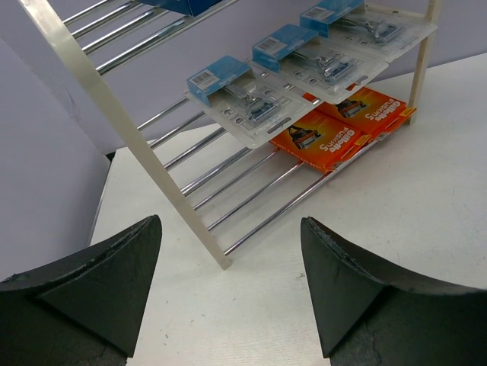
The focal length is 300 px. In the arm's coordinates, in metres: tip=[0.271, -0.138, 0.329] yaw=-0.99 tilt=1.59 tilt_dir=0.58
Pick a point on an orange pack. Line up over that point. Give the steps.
Orange pack: at (320, 140)
Spot straight below the gripper: (298, 353)
Gap right in the picture ≈ 0.079 m
Gap up in the picture ≈ 0.319 m
Picture right, in the arm's axes = (cos(yaw), sin(yaw)) = (cos(-0.99), sin(-0.99)) = (0.549, -0.836)
Picture up, in the arm's axes = (-sin(yaw), cos(yaw)) = (0.836, 0.549)
Move = gap right × picture right + gap up × picture up = 0.079 × (0.549, -0.836) + 0.319 × (0.836, 0.549) = (0.310, 0.109) m
New position = tip + move = (0.271, -0.138) + (0.310, 0.109) = (0.581, -0.029) m
Distance to move = √(0.310² + 0.109²) = 0.329 m
Already lined up (within 0.02 m)? 0.329 ≥ 0.02, so no
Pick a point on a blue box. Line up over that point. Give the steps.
Blue box: at (316, 18)
Spot straight below the gripper: (298, 353)
Gap right in the picture ≈ 0.098 m
Gap up in the picture ≈ 0.425 m
Picture right, in the arm's axes = (cos(yaw), sin(yaw)) = (cos(-0.99), sin(-0.99)) = (0.549, -0.836)
Picture up, in the arm's axes = (-sin(yaw), cos(yaw)) = (0.836, 0.549)
Move = gap right × picture right + gap up × picture up = 0.098 × (0.549, -0.836) + 0.425 × (0.836, 0.549) = (0.409, 0.151) m
New position = tip + move = (0.271, -0.138) + (0.409, 0.151) = (0.680, 0.013) m
Distance to move = √(0.409² + 0.151²) = 0.436 m
Already lined up (within 0.02 m)? 0.436 ≥ 0.02, so no
